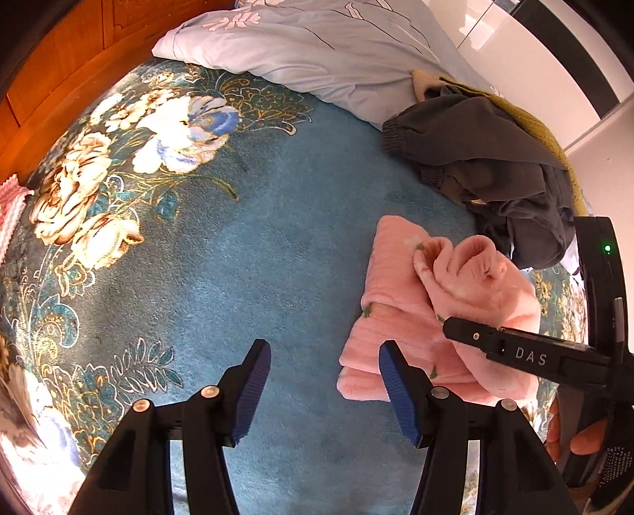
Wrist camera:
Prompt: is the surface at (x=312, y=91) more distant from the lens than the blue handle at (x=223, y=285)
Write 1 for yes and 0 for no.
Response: The camera can't see the blue handle from here.

Prompt: Of the teal floral bedspread at (x=238, y=258) and the surface at (x=218, y=75), which sits deeper in the scene?
Response: The surface at (x=218, y=75)

Prompt: Is the surface at (x=263, y=67) or is the pink fleece garment at (x=398, y=278) the farther one from the camera?
Response: The surface at (x=263, y=67)

Prompt: What's the camera depth reading for the surface at (x=379, y=415) in millimetres?
Response: Roughly 227 millimeters

